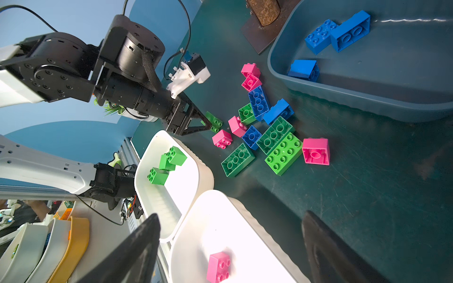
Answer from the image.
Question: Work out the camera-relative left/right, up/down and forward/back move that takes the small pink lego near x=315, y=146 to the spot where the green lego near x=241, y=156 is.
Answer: Left: 0.096m, down: 0.027m, forward: 0.091m

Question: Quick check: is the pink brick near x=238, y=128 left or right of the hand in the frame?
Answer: Right

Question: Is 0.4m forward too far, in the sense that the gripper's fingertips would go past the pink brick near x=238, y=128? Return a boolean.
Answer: True

